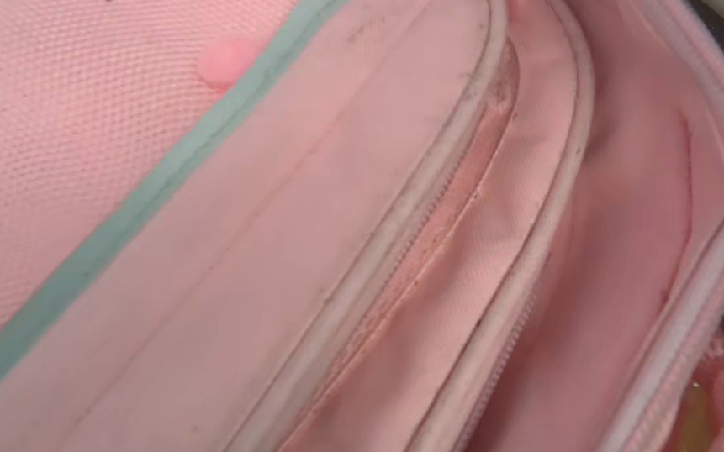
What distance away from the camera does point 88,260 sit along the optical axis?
0.135 metres

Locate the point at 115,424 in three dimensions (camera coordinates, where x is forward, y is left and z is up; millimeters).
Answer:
(113, 39, -31)

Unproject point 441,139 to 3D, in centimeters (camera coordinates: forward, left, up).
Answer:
(12.3, -1.8, 1.8)

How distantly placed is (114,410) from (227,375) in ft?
0.060

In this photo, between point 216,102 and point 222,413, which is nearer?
point 222,413

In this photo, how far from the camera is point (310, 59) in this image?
0.435ft

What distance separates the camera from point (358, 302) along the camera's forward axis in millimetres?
114

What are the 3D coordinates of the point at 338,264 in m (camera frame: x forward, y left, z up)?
(0.116, 0.003, -0.007)

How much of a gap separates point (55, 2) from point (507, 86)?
0.106 metres

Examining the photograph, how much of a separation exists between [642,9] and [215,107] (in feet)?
0.320

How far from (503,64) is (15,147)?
106 mm

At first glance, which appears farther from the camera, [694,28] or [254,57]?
[254,57]

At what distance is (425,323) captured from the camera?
11.5 centimetres

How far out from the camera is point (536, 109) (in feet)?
0.412

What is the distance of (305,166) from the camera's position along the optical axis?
4.96 inches

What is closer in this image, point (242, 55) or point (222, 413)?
point (222, 413)

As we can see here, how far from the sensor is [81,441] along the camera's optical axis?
117mm

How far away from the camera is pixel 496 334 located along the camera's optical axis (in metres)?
0.109

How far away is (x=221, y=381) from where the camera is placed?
112 millimetres

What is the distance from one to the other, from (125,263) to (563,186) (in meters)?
0.085

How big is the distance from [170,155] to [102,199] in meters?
0.022
